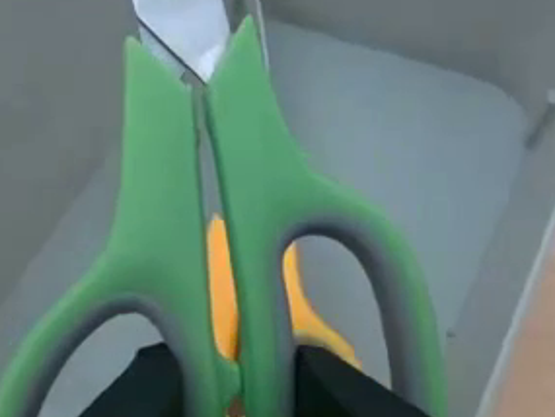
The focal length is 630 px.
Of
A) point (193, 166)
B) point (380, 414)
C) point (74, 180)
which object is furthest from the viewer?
point (74, 180)

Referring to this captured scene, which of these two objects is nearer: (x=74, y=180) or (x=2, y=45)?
(x=2, y=45)

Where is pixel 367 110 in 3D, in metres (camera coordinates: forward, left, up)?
(0.225, -0.029, 0.033)

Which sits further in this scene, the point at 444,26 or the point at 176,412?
the point at 444,26

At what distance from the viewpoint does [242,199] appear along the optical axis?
10.5cm

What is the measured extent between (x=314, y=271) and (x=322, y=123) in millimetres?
56

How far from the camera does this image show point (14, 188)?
0.607 feet

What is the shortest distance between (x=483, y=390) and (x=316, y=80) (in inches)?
5.44

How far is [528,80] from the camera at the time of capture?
0.693ft

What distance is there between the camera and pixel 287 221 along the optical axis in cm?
10.6

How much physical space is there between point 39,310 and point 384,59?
0.482 feet

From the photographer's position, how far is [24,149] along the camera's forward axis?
0.603ft

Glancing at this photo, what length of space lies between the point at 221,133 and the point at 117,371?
0.101 meters

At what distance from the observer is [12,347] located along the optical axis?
0.594 ft

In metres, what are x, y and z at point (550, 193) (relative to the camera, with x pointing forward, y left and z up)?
(0.151, -0.059, 0.003)

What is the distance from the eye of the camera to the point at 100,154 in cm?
21.5

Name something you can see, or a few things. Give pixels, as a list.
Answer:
- yellow handle (222, 299)

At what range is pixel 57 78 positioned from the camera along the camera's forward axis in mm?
188
